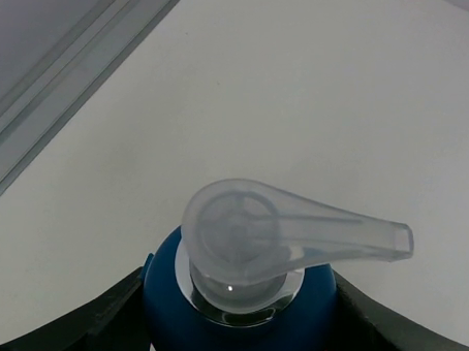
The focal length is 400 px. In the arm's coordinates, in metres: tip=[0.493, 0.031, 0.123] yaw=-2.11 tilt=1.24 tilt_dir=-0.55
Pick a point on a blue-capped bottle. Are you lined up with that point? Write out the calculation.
Blue-capped bottle: at (241, 287)
Going straight down, the gripper lands at: (234, 277)
Offset right in the image ≈ 0.001 m
Offset up in the image ≈ -0.017 m
Image right, in the arm's axes = (cos(yaw), sin(yaw)) = (cos(-2.11), sin(-2.11)) = (-0.513, -0.858)
Image up, in the arm's axes = (-sin(yaw), cos(yaw)) = (0.858, -0.513)
Move = offset right * image right + offset up * image up = 0.001 * (-0.513, -0.858) + (-0.017) * (0.858, -0.513) = (-0.015, 0.008) m
Goal = tip + move = (0.493, 0.031) + (-0.015, 0.008) = (0.478, 0.039) m
Distance to move = sqrt((-0.015)^2 + 0.008^2) = 0.017 m
Lined up (within 0.02 m)? 0.017 < 0.02, so yes
